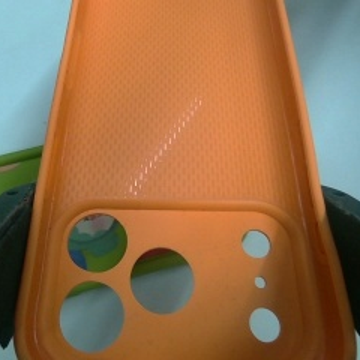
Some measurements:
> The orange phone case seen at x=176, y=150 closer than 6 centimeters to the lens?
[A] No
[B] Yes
[A] No
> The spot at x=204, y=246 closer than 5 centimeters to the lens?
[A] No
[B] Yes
[A] No
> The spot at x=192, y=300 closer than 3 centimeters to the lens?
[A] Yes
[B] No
[B] No
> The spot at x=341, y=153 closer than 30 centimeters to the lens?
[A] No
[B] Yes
[B] Yes
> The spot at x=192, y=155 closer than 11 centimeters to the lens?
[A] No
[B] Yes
[B] Yes
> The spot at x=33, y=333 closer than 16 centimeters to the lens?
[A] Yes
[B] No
[A] Yes
